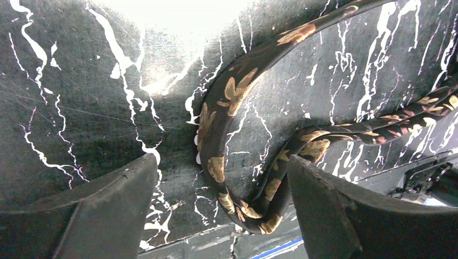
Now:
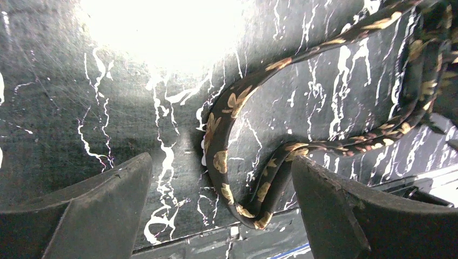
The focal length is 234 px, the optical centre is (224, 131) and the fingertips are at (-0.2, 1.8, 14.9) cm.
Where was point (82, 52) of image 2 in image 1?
[4, 31]
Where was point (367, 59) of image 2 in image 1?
[417, 15]
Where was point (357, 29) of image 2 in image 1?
out of view
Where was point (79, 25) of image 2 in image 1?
out of view
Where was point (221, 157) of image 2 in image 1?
[216, 164]
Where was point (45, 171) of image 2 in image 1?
out of view
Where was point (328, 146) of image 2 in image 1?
[354, 131]
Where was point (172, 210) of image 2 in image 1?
[164, 215]
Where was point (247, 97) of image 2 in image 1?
[250, 87]
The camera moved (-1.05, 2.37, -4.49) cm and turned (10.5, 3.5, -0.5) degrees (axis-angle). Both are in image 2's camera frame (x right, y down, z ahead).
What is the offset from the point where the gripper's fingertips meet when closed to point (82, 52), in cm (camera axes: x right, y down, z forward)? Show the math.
Same point in image 1: (4, 31)
Lens distortion: small
Corrected for the turn = (4, 31) rotated by (-10.5, -3.5, 0.5) degrees = (-9, 72)
Parallax in x = -9 - 82 = -91 px
Pixels from centre = -9 - 224 = -233 px
Depth = (focal length * move right - pixels from centre * move ahead) / parallax = (234 * (-1.05) - (-233) * (-4.49)) / (-91) = (-245.7 - 1046.17) / (-91) = -1291.87 / (-91) = 14.2 cm
Right of the camera = (x - centre x) * depth / focal length = (82 - 224) * 14.2 / 234 = -8.6 cm
Down from the camera = (y - centre y) * depth / focal length = (52 - 131) * 14.2 / 234 = -4.8 cm
Offset = (right, down, depth) - fingertips = (-8.6, -4.8, 14.2) - (-0.2, 1.8, 14.9) = (-8.4, -6.6, -0.7) cm
Between the fingers? no
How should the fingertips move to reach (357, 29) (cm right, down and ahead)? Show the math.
Same point in image 1: out of view, so can't triangulate
Depth ~ 23.4 cm
Right of the camera = (x - centre x) * depth / focal length = (357 - 224) * 23.4 / 234 = 13.3 cm
Down from the camera = (y - centre y) * depth / focal length = (29 - 131) * 23.4 / 234 = -10.2 cm
Offset = (right, down, depth) - fingertips = (13.3, -10.2, 23.4) - (-0.2, 1.8, 14.9) = (13.5, -12.0, 8.5) cm
Between the fingers? no
